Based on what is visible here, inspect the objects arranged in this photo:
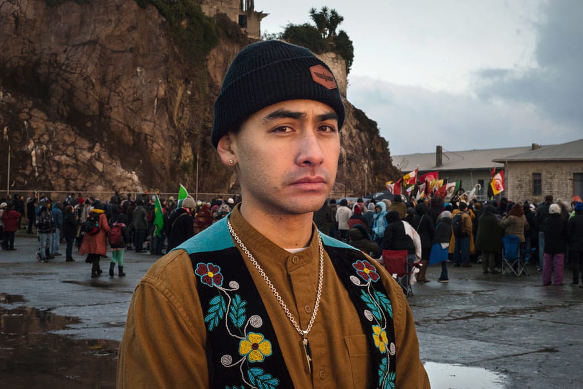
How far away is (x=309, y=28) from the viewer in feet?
219

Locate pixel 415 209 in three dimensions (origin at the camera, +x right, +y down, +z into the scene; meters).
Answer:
(3.24, 0.39, 17.56)

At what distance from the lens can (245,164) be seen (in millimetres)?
2094

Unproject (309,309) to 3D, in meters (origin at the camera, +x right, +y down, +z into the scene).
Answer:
(0.05, 0.34, 2.00)

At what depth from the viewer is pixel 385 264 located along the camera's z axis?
12.4 metres

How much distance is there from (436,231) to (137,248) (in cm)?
1210

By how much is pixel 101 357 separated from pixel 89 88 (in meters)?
40.1

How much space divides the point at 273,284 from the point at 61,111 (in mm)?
44975

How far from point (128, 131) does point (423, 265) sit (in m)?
32.8

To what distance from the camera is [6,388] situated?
590 cm

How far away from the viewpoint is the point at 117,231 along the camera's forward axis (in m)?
15.1

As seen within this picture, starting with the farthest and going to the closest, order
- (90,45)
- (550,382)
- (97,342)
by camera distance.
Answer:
(90,45)
(97,342)
(550,382)

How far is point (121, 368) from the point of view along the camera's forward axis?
186 centimetres

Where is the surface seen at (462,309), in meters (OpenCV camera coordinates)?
(2.88, 1.94, 11.30)

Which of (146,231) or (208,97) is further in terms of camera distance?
(208,97)

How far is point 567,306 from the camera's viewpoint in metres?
11.9

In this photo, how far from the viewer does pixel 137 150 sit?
4459 centimetres

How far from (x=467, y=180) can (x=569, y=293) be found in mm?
59167

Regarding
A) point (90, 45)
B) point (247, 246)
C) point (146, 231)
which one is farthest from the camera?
point (90, 45)

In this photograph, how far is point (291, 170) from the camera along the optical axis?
6.63 feet

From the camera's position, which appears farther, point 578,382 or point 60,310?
point 60,310

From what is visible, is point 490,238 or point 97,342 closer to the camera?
point 97,342

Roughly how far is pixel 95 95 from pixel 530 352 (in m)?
41.1
